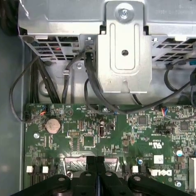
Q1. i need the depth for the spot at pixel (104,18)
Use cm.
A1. I'd estimate 14.9 cm.

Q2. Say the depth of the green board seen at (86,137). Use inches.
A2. Depth: 8.7 in.

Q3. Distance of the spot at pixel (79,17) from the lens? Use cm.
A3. The camera is 14.6 cm from the spot at pixel (79,17).

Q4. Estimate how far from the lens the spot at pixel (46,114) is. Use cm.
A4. 21.8 cm, roughly.

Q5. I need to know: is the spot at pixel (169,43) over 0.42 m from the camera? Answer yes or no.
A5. no

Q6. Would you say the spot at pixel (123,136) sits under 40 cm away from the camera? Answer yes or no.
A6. yes

